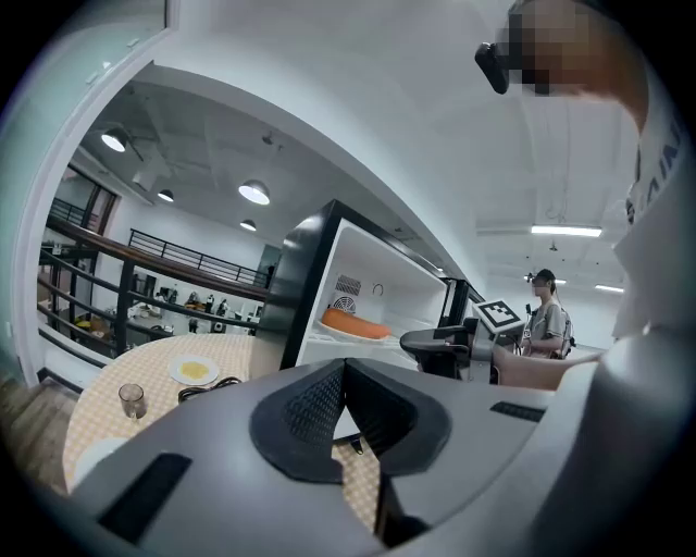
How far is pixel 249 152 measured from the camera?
2.013 m

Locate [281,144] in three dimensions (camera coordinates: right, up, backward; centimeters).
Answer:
(-95.4, 194.6, -188.9)

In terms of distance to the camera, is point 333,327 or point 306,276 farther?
point 333,327

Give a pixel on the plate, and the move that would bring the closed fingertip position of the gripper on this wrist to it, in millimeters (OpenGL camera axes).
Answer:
(348, 333), offset (-5, -52, -196)

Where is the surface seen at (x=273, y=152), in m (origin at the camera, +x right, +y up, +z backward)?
(-1.133, 1.939, -2.042)

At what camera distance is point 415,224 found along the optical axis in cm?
171.0

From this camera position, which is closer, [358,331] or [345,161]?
[358,331]

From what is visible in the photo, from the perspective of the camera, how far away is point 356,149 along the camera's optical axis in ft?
3.448

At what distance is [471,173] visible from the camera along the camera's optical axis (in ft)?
5.444

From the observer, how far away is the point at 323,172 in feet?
7.751

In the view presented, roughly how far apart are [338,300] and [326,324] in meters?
0.128

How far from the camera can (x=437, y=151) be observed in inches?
63.40

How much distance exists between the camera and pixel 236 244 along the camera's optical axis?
4.107 m

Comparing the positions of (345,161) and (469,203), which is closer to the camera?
(345,161)

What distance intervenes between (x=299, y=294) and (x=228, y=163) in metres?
3.572

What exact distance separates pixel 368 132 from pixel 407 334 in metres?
1.566

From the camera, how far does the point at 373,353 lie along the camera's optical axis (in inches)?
20.29

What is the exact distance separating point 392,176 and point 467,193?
1.596 meters
